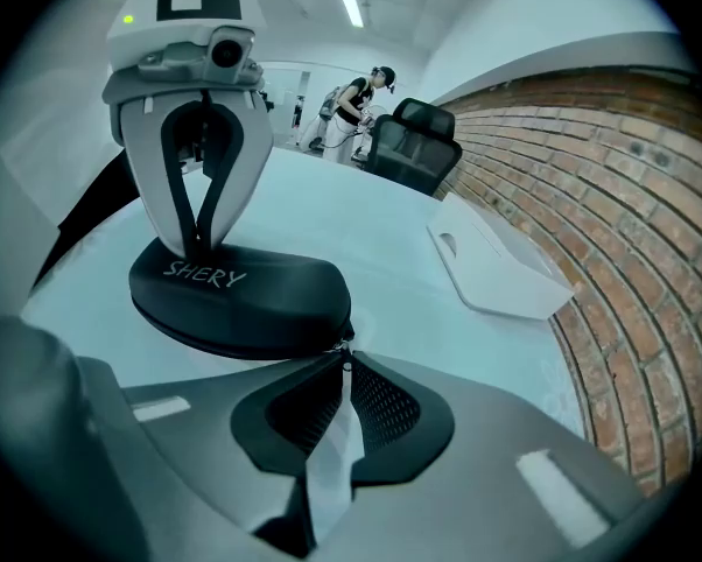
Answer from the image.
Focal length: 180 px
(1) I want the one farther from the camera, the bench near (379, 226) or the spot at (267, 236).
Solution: Looks like the bench near (379, 226).
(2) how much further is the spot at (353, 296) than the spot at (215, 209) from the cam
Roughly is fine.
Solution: Close to 10 centimeters.
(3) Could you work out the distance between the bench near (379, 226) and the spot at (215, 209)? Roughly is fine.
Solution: About 24 centimeters.
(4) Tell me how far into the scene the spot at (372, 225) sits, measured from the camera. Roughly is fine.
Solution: About 27 centimeters.
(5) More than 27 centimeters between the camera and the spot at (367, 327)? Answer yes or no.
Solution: No
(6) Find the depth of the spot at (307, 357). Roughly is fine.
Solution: Approximately 10 centimeters.
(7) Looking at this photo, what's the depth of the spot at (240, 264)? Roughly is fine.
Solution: It's about 8 centimeters away.
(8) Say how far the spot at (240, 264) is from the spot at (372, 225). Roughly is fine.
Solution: Just about 22 centimeters.
